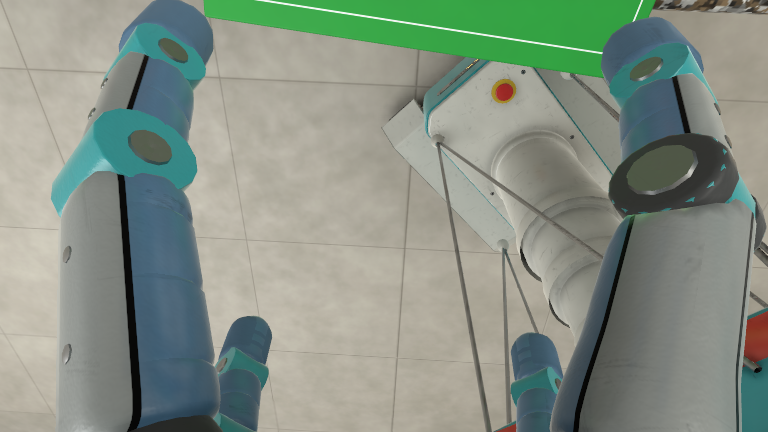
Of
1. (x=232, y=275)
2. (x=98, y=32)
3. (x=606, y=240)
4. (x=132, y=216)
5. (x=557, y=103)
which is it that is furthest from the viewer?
(x=232, y=275)

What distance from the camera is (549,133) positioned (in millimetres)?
847

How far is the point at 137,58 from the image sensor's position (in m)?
0.07

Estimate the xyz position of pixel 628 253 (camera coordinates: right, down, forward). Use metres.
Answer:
(0.031, 0.005, 0.054)

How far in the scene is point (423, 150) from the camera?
1015 millimetres

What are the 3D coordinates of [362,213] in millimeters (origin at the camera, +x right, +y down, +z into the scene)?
(-64, -7, 1268)

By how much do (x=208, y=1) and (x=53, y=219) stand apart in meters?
1.40

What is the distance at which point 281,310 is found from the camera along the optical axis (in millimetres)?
1490

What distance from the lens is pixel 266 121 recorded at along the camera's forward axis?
44.63 inches

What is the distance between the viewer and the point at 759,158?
3.675ft

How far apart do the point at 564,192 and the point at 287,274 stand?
0.99m

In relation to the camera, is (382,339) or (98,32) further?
(382,339)

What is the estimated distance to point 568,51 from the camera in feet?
0.97

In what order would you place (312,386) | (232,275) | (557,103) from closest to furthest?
(557,103)
(232,275)
(312,386)

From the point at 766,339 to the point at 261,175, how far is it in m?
1.12

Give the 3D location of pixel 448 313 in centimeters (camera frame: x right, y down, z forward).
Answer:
(22.1, 33.4, 145.9)

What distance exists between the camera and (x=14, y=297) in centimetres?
152.1

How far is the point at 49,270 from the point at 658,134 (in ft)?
5.99

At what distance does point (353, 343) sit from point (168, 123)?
5.148 ft

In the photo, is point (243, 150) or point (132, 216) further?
point (243, 150)

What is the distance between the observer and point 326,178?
3.980 feet

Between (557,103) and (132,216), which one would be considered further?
(557,103)

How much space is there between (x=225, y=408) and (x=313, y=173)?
3.656 ft
